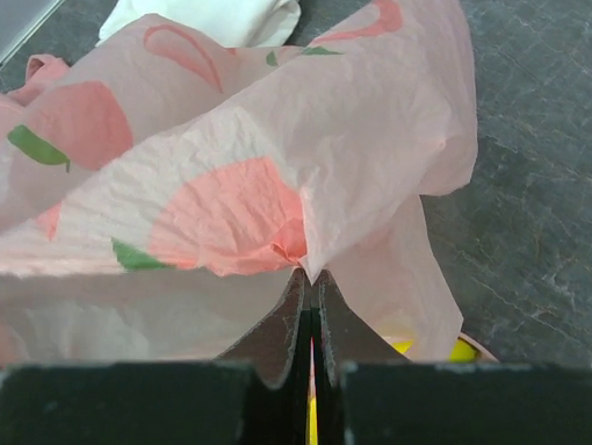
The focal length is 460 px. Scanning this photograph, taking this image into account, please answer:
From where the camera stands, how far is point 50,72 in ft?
1.822

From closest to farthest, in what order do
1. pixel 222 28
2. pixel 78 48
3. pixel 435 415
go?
1. pixel 435 415
2. pixel 222 28
3. pixel 78 48

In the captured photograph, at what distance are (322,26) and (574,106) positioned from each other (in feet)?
0.827

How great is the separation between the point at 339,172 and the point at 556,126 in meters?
0.316

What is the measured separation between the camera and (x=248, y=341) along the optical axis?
0.089m

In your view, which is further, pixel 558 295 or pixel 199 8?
pixel 199 8

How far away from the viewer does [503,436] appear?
0.030 metres

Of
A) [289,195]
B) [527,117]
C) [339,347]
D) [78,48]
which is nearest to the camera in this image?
[339,347]

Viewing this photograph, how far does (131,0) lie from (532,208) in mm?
470

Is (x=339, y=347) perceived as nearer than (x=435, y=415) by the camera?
No

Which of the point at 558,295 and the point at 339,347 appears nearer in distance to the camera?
the point at 339,347

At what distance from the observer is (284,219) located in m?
0.151

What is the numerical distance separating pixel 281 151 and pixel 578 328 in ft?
1.081

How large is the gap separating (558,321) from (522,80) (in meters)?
0.210

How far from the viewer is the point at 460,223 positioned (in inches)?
15.55

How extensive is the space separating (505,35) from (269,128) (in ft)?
1.153

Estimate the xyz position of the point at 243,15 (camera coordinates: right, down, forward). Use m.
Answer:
(-0.052, -0.204, 0.447)

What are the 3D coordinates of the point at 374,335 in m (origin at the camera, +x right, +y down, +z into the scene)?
(0.016, 0.022, 0.090)

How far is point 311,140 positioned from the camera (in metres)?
0.151

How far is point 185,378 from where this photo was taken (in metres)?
0.034

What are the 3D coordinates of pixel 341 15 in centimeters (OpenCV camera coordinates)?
(4.7, -21.2, 45.9)

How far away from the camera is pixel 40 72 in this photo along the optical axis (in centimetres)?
56.1

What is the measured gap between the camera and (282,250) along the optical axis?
0.152m
